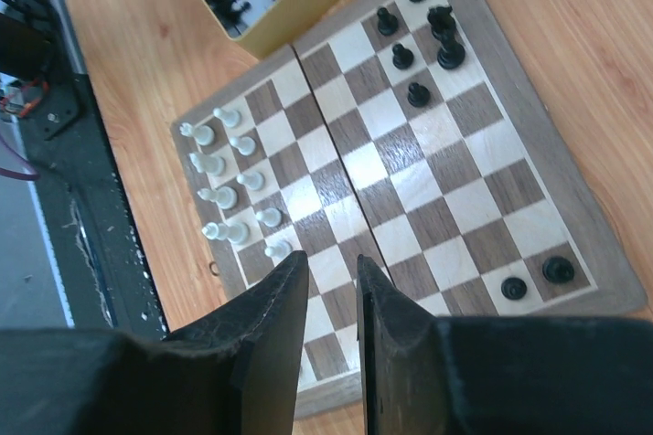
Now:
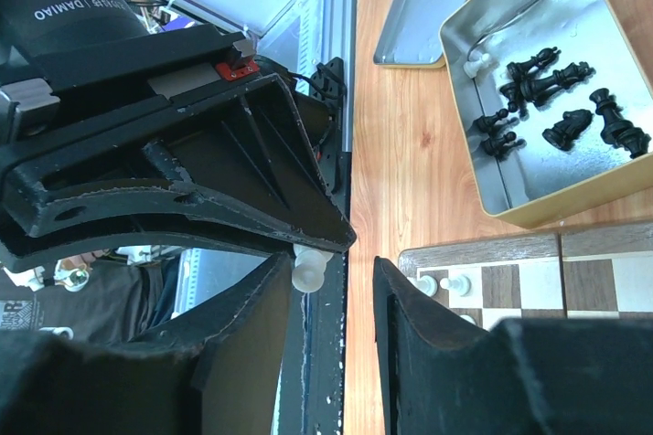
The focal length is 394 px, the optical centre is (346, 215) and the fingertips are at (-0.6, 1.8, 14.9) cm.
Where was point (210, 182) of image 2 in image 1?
out of view
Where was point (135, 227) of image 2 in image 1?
out of view
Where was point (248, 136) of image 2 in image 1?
out of view
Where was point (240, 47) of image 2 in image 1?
out of view
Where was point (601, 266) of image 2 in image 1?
[324, 50]
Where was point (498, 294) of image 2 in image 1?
[264, 108]
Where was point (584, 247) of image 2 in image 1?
[310, 43]
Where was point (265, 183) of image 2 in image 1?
out of view
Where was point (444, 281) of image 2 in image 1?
[220, 122]
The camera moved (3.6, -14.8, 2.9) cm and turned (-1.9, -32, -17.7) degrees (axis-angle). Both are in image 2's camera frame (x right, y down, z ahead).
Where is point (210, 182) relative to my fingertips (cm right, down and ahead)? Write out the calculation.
Same point in image 1: out of view, so can't triangulate
Depth ≈ 13.7 cm
Right of the camera = (x - centre x) * depth / focal length = (210 - 346) * 13.7 / 394 = -4.7 cm
Down from the camera = (y - centre y) * depth / focal length = (182 - 215) * 13.7 / 394 = -1.1 cm
Offset = (right, down, depth) - fingertips = (-4.7, -1.1, 13.7) - (-0.6, 1.8, 14.9) = (-4.1, -2.9, -1.2) cm
If I closed now, would that point be between the fingertips? no
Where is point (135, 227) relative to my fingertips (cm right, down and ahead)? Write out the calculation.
Same point in image 1: out of view, so can't triangulate
Depth ≈ 14.2 cm
Right of the camera = (x - centre x) * depth / focal length = (135 - 346) * 14.2 / 394 = -7.6 cm
Down from the camera = (y - centre y) * depth / focal length = (227 - 215) * 14.2 / 394 = 0.4 cm
Offset = (right, down, depth) - fingertips = (-7.6, 0.4, 14.2) - (-0.6, 1.8, 14.9) = (-7.0, -1.4, -0.7) cm
If I closed now, would that point be between the fingertips? no
